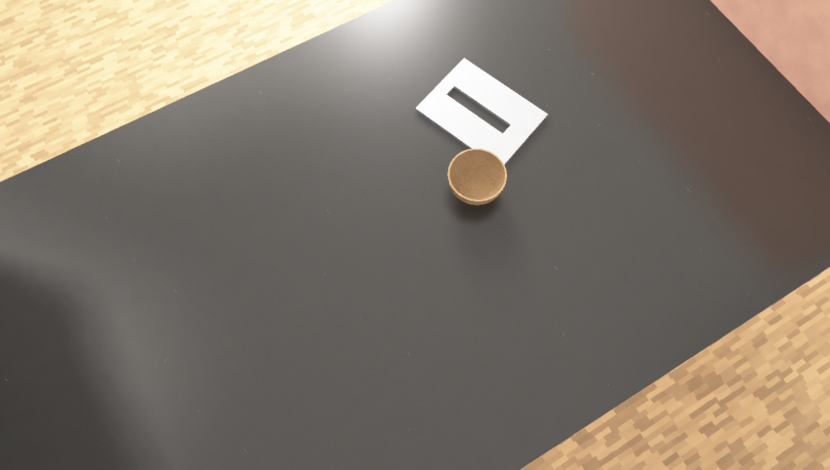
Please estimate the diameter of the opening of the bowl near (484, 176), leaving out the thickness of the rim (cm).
10.2 cm
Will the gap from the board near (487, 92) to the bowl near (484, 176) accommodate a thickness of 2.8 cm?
Nope
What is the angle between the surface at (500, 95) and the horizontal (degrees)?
0 deg
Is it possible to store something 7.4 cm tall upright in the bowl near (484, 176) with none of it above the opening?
Nope
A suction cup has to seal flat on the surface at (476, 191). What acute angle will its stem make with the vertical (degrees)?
0 deg
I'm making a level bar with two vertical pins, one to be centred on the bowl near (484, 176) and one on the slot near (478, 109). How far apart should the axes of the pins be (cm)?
16.8 cm
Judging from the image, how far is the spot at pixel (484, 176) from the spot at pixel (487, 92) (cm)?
19.0 cm
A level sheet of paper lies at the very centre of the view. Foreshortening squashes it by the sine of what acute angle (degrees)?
70 deg
